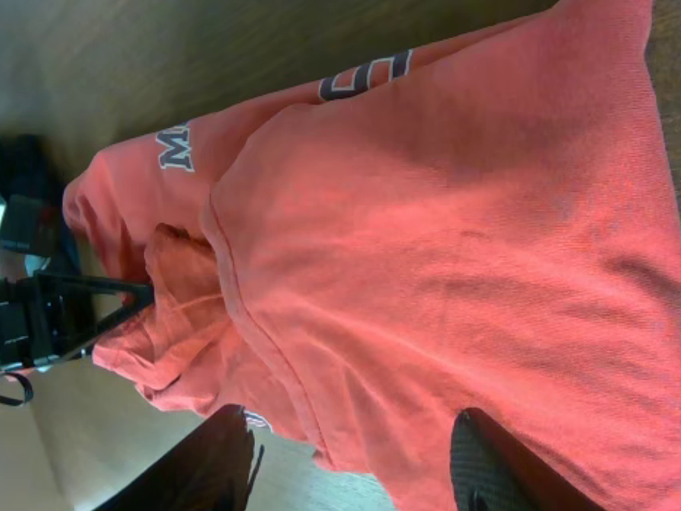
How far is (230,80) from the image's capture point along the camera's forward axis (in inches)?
11.36

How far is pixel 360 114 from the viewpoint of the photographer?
19.0 centimetres

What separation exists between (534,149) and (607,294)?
0.175 feet

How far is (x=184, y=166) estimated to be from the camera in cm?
29.6

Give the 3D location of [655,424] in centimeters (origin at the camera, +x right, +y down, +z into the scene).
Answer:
(10.5, 5.6, 15.4)

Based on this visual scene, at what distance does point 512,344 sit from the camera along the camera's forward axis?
174 mm

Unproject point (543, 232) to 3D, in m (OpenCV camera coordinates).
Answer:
(0.068, -0.008, 0.157)

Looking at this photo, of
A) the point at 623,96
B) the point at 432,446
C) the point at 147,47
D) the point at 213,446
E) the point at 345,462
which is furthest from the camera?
the point at 147,47

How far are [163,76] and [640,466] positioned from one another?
0.354 meters

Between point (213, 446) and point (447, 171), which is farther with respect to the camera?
point (447, 171)

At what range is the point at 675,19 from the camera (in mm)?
139

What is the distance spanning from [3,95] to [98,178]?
1.162ft

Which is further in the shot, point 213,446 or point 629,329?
point 629,329

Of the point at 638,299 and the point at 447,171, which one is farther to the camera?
the point at 447,171

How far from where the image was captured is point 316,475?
1.069ft

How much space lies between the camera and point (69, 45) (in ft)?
1.424

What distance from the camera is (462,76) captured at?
16.5 centimetres

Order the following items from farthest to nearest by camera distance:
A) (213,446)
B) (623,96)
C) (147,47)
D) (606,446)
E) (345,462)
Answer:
(147,47) > (345,462) > (606,446) > (623,96) > (213,446)

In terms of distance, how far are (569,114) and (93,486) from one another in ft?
2.892

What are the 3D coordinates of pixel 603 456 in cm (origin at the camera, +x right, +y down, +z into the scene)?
(9.5, 7.2, 16.7)

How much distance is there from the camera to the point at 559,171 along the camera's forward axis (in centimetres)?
15.0

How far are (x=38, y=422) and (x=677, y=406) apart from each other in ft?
3.614

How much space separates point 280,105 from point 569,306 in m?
0.164
